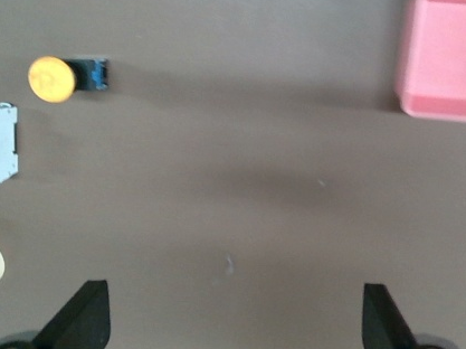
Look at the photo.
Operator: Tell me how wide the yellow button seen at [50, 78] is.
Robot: I'd say 0.040 m.
